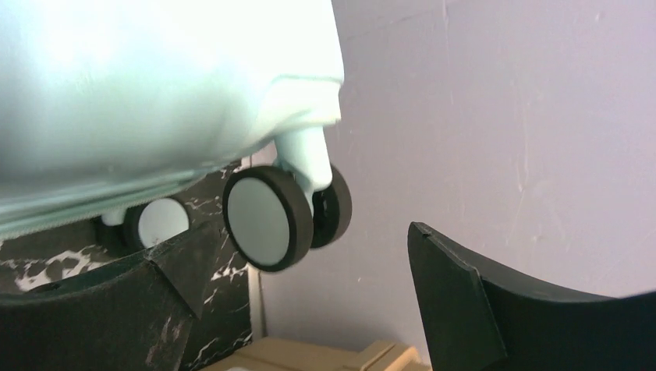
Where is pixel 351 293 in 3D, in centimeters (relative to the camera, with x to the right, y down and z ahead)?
(2.4, 11.3, 35.3)

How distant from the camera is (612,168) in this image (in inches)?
9.05

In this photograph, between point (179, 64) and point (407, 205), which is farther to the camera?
point (407, 205)

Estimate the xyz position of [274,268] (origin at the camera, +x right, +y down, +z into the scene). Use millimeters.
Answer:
(-26, 41, 166)

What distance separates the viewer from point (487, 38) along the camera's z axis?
27.5 cm

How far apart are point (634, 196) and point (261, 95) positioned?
254 millimetres

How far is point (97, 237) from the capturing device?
0.896ft

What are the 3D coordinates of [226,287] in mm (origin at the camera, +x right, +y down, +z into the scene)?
(-111, 111, 367)

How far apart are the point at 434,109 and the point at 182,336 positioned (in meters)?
0.265

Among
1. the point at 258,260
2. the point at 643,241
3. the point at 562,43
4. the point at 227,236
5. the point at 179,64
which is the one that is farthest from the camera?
the point at 227,236

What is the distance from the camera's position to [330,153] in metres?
0.364

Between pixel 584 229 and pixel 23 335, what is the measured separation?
0.299 metres

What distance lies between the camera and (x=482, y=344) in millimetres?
79

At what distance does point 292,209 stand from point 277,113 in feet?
0.149

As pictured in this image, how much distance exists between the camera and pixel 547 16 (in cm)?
25.0

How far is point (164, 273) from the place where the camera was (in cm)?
9.8

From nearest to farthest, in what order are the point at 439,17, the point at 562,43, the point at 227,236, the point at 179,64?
the point at 179,64, the point at 562,43, the point at 439,17, the point at 227,236

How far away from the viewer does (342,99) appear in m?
0.357

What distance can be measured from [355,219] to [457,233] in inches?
4.03

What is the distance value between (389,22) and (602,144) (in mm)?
205

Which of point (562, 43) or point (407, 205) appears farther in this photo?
point (407, 205)

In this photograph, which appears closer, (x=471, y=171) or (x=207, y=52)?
(x=207, y=52)

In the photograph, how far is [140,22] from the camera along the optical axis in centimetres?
8.6
